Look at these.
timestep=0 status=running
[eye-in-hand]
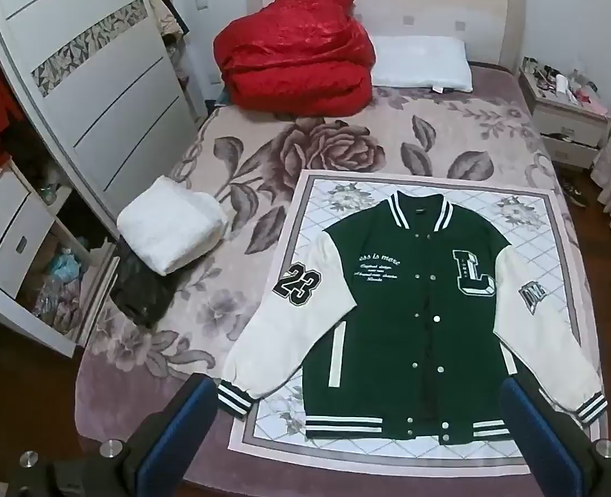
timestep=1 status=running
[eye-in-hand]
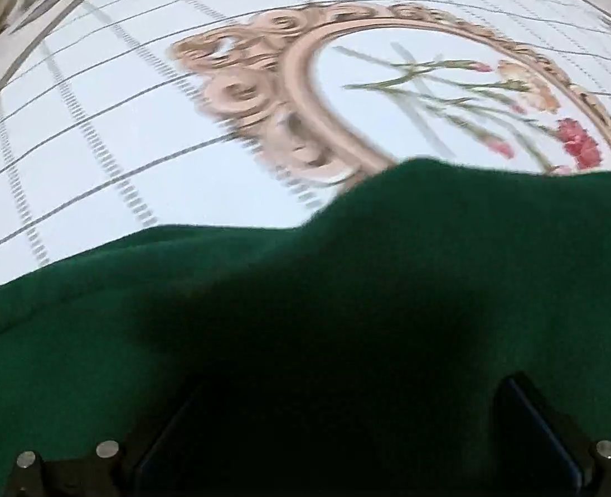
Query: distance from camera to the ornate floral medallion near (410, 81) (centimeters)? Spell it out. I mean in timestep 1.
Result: sixteen centimetres
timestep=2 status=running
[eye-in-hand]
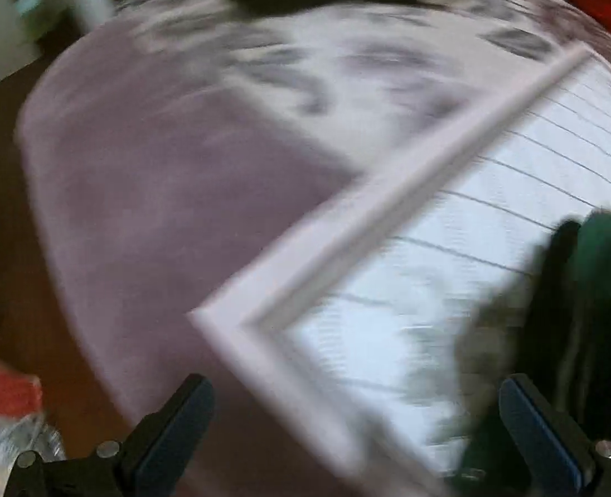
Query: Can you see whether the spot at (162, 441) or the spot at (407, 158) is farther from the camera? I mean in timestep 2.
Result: the spot at (407, 158)
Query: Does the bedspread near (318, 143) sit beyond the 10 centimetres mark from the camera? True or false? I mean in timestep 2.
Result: true
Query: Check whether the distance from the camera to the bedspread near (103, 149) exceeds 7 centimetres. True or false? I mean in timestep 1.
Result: true
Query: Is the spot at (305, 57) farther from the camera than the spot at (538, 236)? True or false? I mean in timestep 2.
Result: true
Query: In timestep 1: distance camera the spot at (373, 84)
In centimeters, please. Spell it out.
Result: sixteen centimetres
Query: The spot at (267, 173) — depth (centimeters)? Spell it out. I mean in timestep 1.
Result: fourteen centimetres
